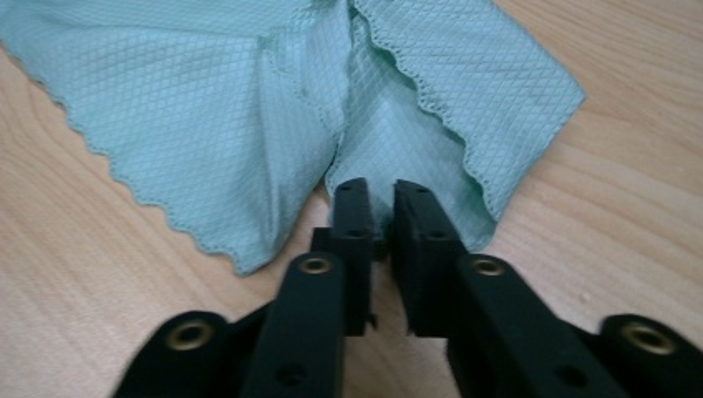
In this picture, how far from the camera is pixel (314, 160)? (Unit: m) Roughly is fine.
About 0.10 m from the camera.
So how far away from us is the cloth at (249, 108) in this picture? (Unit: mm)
I'd estimate 116 mm.
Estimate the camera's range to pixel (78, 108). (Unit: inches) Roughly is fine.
Close to 4 in.
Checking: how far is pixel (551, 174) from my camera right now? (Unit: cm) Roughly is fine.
About 13 cm.
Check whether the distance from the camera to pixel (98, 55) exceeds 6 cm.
Yes
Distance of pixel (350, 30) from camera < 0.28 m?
Yes
